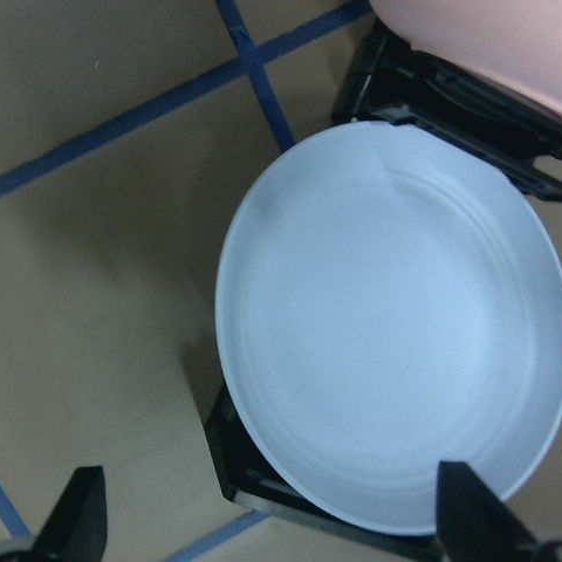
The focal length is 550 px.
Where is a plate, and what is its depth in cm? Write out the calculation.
Pixel: (393, 315)
Endpoints: (233, 398), (554, 250)
Size in pixels = √((554 − 233)² + (398 − 250)²) = 353 px
True size ≈ 18.6 cm
Distance from the camera = focal length × true size ÷ size in pixels = 550 × 18.6 ÷ 353 = 29.0 cm
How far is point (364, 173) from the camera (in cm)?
28.7
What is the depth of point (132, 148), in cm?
29.5
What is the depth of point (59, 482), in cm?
32.1
